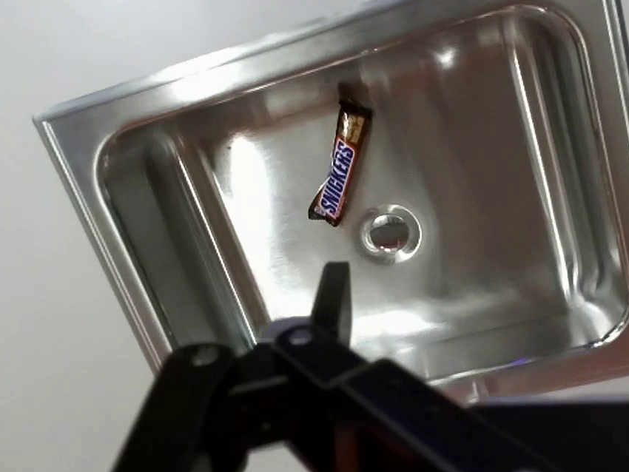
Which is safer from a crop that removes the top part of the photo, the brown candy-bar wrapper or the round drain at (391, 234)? The round drain
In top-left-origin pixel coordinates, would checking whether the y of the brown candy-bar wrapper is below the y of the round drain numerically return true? Yes
